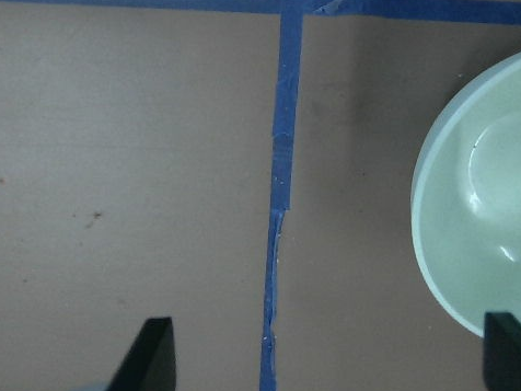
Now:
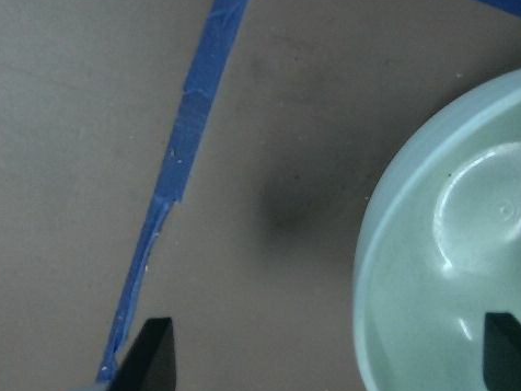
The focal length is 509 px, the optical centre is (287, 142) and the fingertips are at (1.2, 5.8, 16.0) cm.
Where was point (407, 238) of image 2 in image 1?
[448, 198]
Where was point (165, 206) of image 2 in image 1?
[280, 215]
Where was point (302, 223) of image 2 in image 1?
[375, 206]
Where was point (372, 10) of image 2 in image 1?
[384, 49]
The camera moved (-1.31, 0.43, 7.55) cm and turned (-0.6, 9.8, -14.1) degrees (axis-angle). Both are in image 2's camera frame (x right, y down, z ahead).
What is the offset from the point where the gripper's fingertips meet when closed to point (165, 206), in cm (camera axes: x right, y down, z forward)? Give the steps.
In image 1: (280, 215)
Lens distortion: small
Without the rotation = (280, 215) rotated by (0.6, -9.8, 14.1) degrees = (175, 196)
Shift in x = 175 − 165 = 10 px
Pixels from centre = 175 − 287 = -112 px
Depth = (focal length × move right − pixels from centre × move ahead) / shift = (509 × (-1.31) − (-112) × 7.55) / 10 = (-666.79 − (-845.6)) / 10 = 178.81 / 10 = 17.9 cm
Right of the camera = (x − centre x) × depth / focal length = (165 − 287) × 17.9 / 509 = -4.3 cm
Down from the camera = (y − centre y) × depth / focal length = (206 − 142) × 17.9 / 509 = 2.3 cm
From the fingertips = (right, down, depth) − fingertips = (-4.3, 2.3, 17.9) − (1.2, 5.8, 16.0) = (-5.5, -3.5, 1.9) cm
Would the fingertips close on that exact spot? no
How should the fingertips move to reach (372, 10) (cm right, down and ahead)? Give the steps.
In image 1: (384, 49)
Lens distortion: small
Without the rotation = (384, 49) rotated by (0.6, -9.8, 14.1) degrees = (317, 61)
Shift in x = 317 − 372 = -55 px
Pixels from centre = 317 − 287 = 30 px
Depth = (focal length × move right − pixels from centre × move ahead) / shift = (509 × (-1.31) − 30 × 7.55) / (-55) = (-666.79 − 226.5) / (-55) = -893.29 / (-55) = 16.2 cm
Right of the camera = (x − centre x) × depth / focal length = (372 − 287) × 16.2 / 509 = 2.7 cm
Down from the camera = (y − centre y) × depth / focal length = (10 − 142) × 16.2 / 509 = -4.2 cm
From the fingertips = (right, down, depth) − fingertips = (2.7, -4.2, 16.2) − (1.2, 5.8, 16.0) = (1.5, -10.0, 0.2) cm
Would the fingertips close on that exact spot? no
